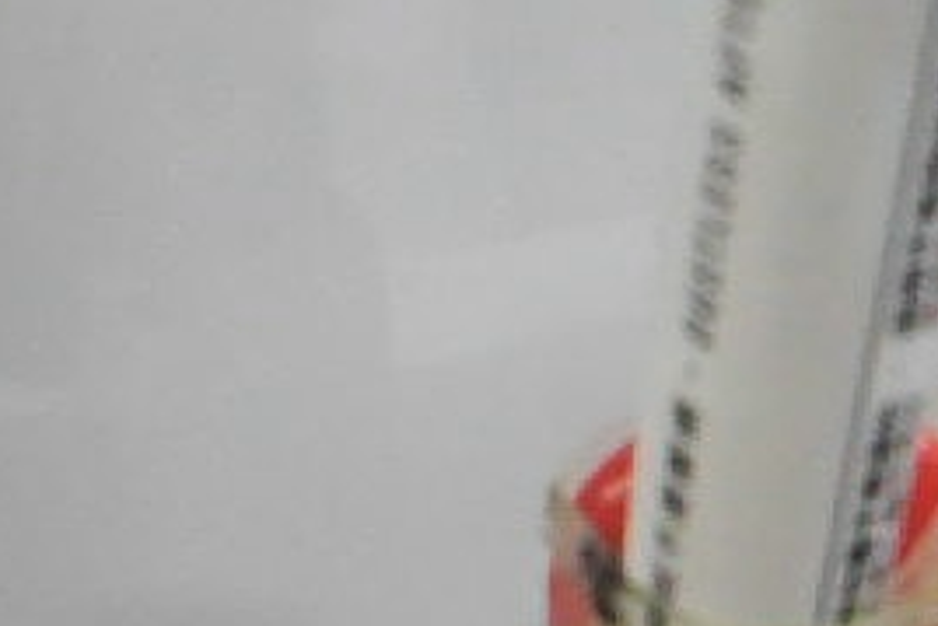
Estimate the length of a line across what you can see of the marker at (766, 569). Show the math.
Physical span ≈ 1.4 cm
Edges: (624, 545), (883, 590)
Span in pixels = √((883 - 624)² + (590 - 545)²) = 263 px
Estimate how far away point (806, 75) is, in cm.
7.6
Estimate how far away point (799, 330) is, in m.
0.082
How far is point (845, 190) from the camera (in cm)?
7.8
